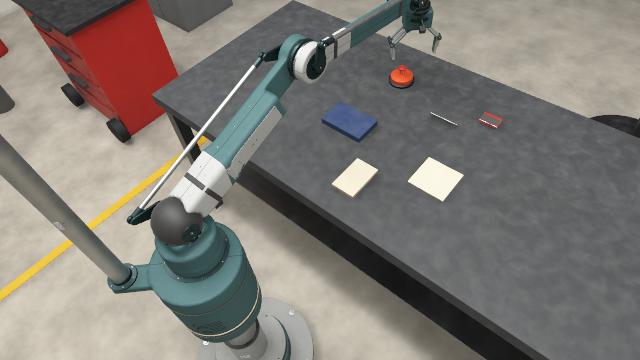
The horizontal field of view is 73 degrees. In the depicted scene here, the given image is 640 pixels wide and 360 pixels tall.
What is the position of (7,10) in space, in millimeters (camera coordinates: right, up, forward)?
(-3137, 1702, 4324)

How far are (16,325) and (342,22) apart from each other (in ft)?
7.783

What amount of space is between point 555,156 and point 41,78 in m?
3.886

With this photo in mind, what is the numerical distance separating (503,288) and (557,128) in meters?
0.768

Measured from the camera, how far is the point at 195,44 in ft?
12.375

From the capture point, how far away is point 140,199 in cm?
275.8

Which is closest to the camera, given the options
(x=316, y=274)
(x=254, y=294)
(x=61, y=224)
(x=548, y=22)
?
(x=61, y=224)

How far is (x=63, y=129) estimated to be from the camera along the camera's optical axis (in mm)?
3221

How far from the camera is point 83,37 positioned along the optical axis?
8.281ft

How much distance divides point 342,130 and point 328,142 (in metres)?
0.076

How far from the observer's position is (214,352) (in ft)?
6.846

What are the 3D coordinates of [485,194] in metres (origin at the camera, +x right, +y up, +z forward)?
(0.598, -0.052, 1.557)

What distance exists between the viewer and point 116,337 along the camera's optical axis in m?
2.215

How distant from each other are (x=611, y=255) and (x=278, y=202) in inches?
58.34

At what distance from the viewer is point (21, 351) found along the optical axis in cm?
220.7

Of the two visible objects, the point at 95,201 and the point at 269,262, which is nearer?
the point at 269,262

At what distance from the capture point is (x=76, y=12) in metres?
2.528

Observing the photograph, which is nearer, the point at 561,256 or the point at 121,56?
the point at 561,256

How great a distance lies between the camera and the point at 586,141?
1673mm

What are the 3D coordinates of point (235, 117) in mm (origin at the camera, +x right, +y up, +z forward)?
(-239, 177, 1217)

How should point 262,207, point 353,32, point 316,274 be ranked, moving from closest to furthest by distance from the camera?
1. point 353,32
2. point 316,274
3. point 262,207

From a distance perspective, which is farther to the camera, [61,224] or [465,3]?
[465,3]

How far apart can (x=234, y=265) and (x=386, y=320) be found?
44.92 inches
